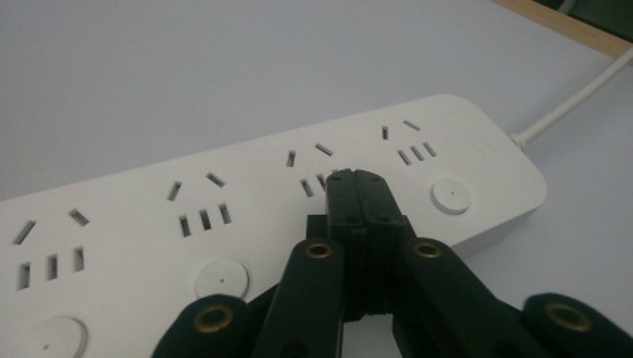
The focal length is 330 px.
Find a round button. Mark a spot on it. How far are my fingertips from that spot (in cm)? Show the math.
Where the fingertips would meet: at (341, 203), depth ≈ 11.2 cm
Round button: at (450, 196), depth ≈ 11.5 cm
Ahead = object depth − fingertip depth = 11.5 − 11.2 = 0.3 cm
Right of the fingertips ≈ 3.9 cm
Down from the fingertips ≈ -0.2 cm
Total distance = √(ahead² + right² + down²) = √(0.3² + 3.9² + (-0.2)²) = 3.9 cm
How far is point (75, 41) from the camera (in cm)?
19.5
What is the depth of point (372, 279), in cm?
7.7
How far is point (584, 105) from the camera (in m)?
0.212
